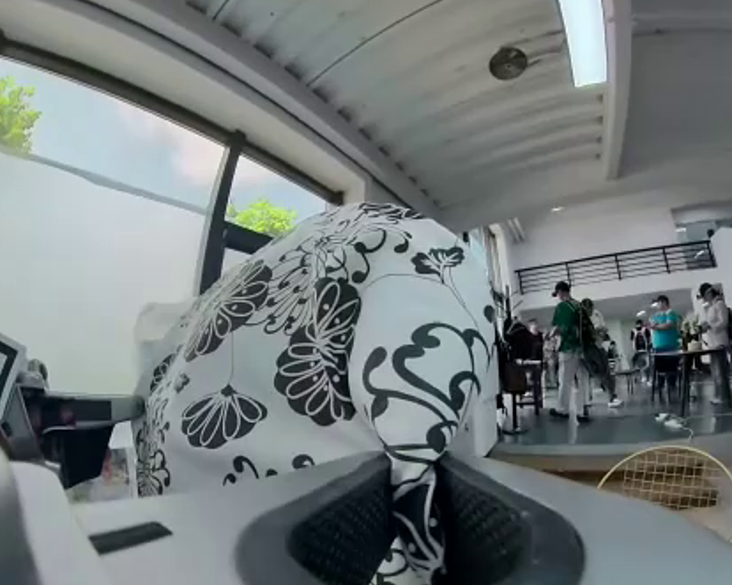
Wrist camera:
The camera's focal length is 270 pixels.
Which one is closer to the lens, pixel x=533, y=433 or pixel x=612, y=138, in this image?
Pixel x=612, y=138
What's nearer the camera in this picture, pixel x=579, y=181 or pixel x=232, y=193?
Pixel x=232, y=193
Work out how far pixel x=667, y=356 is from the camera's viewpoint. Round it.
2.0m
Based on this photo, what's the distance between pixel x=579, y=181 and pixel x=667, y=356? Round it.
2.6m
Guess how far pixel x=405, y=189 is from the lens. Round it.
2.4m
Tell me if pixel x=550, y=430 is nearer to the camera than 0.89m.
No
If I drew a straight line from pixel x=612, y=138 to pixel x=232, y=193, how long would it be? Round it.
2.7m
